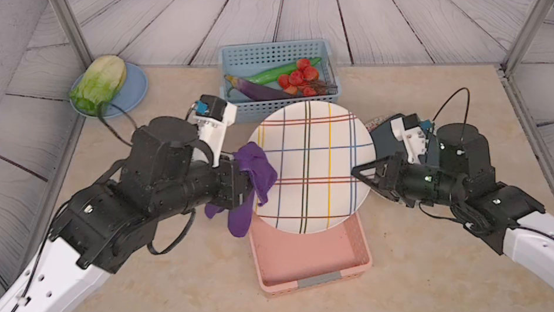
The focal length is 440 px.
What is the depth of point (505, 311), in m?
0.83
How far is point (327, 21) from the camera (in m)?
1.16
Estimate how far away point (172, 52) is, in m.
1.24
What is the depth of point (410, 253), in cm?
89.9
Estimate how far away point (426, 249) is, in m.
0.91
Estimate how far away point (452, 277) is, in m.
0.87
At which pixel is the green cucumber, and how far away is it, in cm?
(266, 77), 118.4 cm
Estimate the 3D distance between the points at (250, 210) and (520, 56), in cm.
88.6
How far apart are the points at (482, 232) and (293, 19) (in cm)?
72.7
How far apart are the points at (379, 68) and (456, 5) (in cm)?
25.6
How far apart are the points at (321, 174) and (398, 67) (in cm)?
57.3
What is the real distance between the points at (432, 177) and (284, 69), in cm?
60.9
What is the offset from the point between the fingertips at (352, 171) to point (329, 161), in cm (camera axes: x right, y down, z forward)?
-3.8, -1.5, 2.3
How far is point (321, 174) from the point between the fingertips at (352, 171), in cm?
5.7
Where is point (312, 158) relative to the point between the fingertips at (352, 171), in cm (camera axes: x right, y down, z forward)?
-6.7, -1.7, 4.0
